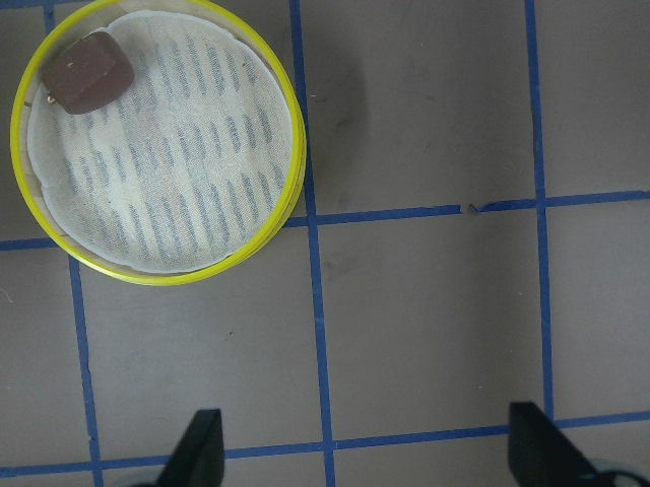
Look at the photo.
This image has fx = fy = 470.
What's the horizontal offset of the steamer near (157, 142) from the tool tip in this view? Reply in plain English. -> To be in line with the steamer near (157, 142), the fingertips should slide 0.159 m to the left.
how far ahead along the gripper direction is the steamer near (157, 142)
Reply in plain English. -> Ignoring sideways offset, the steamer near (157, 142) is ahead of the fingertips along the approach axis by 0.258 m.
